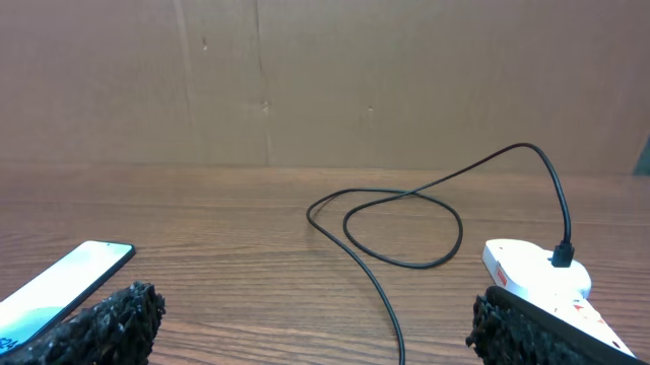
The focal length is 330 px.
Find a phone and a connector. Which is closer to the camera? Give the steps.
Phone: pixel (37, 307), depth ≈ 32.3 cm
Connector: pixel (563, 252), depth ≈ 27.8 cm
Comparison: 27.8 < 32.3
Closer to the camera: connector
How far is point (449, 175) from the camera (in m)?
0.569
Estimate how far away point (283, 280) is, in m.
0.363
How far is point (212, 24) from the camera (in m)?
0.555
